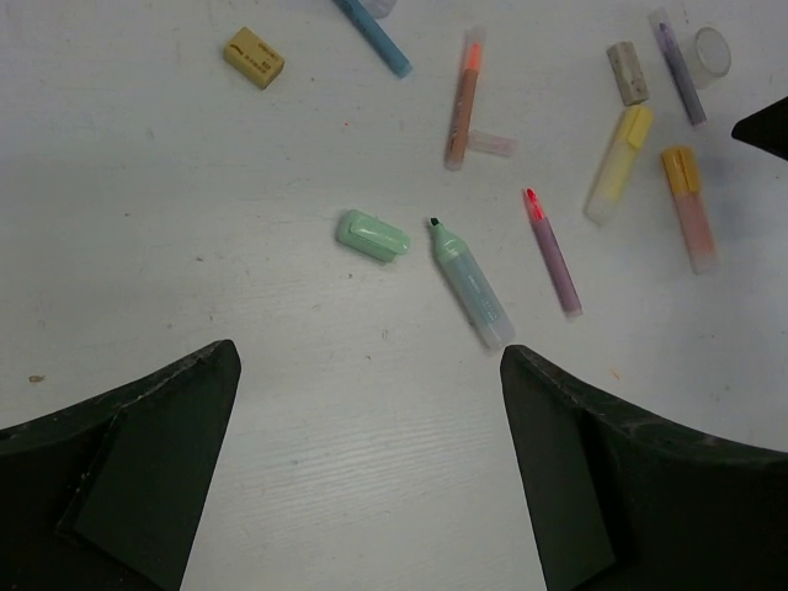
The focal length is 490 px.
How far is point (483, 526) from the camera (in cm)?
33.3
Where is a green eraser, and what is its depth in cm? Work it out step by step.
Pixel: (372, 235)
Opposite edges: (337, 222), (406, 252)
Span in the image = √((406 − 337)² + (252 − 222)²) = 75 px
Actual span ≈ 5.0 cm
Distance = focal length × actual span ÷ span in the image = 490 × 5.0 ÷ 75 = 32.7 cm
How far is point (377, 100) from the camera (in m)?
0.34
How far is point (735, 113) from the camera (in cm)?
48.1
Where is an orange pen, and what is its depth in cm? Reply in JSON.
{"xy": [462, 99], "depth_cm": 36.1}
